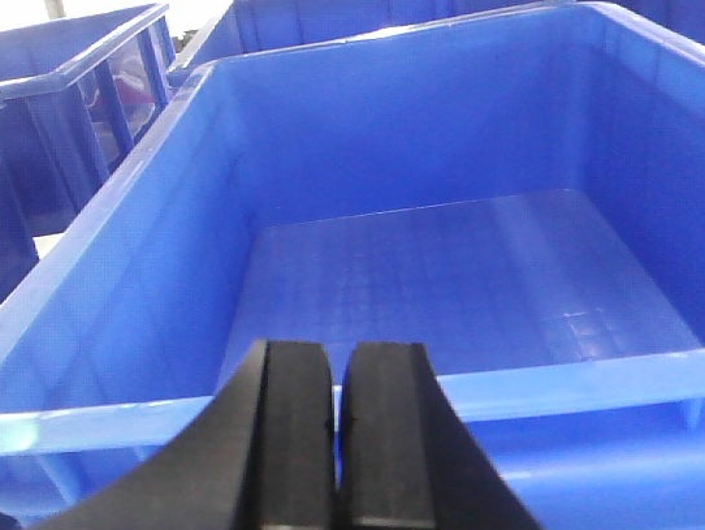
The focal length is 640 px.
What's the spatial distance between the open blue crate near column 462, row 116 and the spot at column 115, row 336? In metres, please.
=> 0.360m.
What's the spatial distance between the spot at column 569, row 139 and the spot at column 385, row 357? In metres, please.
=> 0.476m.
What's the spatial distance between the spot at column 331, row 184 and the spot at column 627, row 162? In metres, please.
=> 0.240m.
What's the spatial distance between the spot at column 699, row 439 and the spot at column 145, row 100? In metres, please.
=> 0.770m.
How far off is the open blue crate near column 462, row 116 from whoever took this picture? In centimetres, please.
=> 53.9cm.
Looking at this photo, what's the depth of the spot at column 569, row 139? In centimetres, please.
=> 53.5cm.
